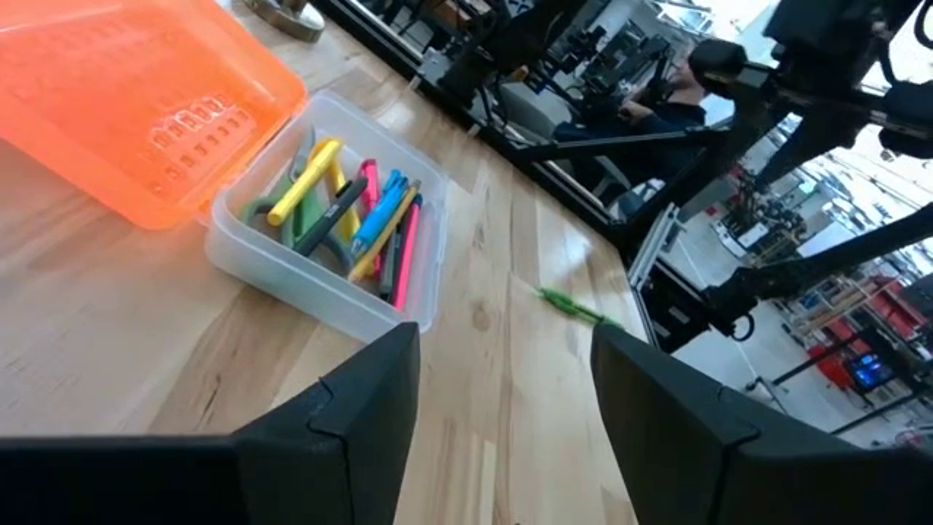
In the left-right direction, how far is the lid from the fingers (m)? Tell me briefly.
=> Roughly 0.209m left.
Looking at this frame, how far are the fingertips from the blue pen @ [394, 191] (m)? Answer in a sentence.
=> It's 0.283m.
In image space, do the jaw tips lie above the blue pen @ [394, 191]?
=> No.
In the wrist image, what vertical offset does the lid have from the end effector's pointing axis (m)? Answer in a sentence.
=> Offset is 0.056m up.
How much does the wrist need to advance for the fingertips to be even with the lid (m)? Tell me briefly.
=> Approximately 0.212m.
